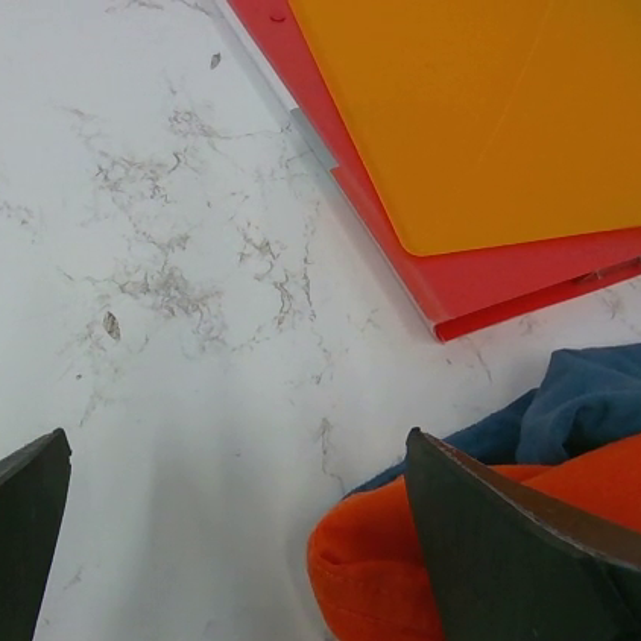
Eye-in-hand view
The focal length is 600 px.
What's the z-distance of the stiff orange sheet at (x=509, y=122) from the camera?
27.4 cm
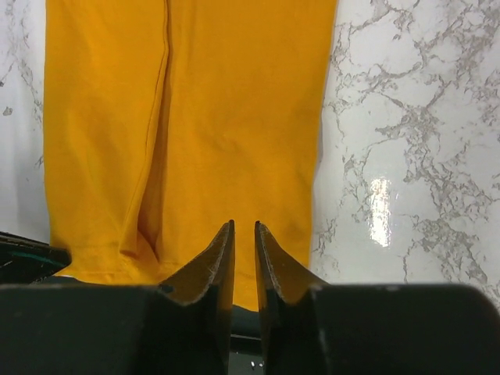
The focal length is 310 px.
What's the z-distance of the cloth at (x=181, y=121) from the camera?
21.1 cm
